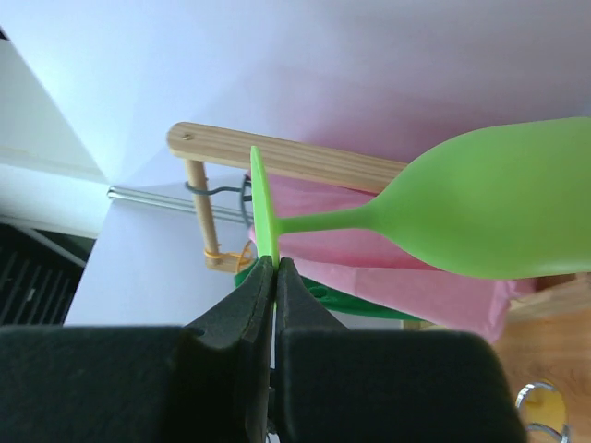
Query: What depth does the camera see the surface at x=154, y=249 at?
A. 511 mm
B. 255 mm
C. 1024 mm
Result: C. 1024 mm
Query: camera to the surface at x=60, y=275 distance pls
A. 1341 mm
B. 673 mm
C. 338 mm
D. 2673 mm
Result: D. 2673 mm
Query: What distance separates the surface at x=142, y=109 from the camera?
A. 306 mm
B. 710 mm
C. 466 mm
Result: B. 710 mm
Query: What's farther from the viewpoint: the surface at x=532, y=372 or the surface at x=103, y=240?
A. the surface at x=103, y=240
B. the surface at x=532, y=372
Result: A. the surface at x=103, y=240
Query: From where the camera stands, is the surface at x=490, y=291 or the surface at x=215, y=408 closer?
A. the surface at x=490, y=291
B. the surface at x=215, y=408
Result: B. the surface at x=215, y=408
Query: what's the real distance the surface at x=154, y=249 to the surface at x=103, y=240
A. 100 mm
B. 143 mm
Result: B. 143 mm
